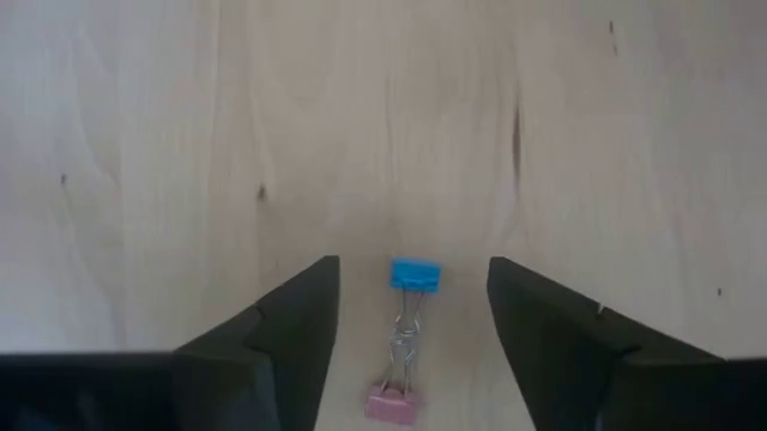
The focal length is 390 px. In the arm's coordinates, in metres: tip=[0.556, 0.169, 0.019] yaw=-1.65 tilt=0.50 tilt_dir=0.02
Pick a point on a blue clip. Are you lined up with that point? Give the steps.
Blue clip: at (415, 275)
Going straight down, the gripper lands at: (418, 281)
Gap right in the image ~ -0.001 m
Gap up in the image ~ 0.002 m
Image right, in the arm's axes = (cos(yaw), sin(yaw)) = (cos(-1.65), sin(-1.65)) = (-0.079, -0.997)
Image up, in the arm's axes = (-sin(yaw), cos(yaw)) = (0.997, -0.079)
Move = gap right * image right + gap up * image up = -0.001 * (-0.079, -0.997) + 0.002 * (0.997, -0.079) = (0.002, 0.001) m
Goal = tip + move = (0.556, 0.169) + (0.002, 0.001) = (0.558, 0.170) m
Length of the move = sqrt(0.002**2 + 0.001**2) = 0.002 m
Lined up (within 0.02 m)? 0.002 < 0.02, so yes
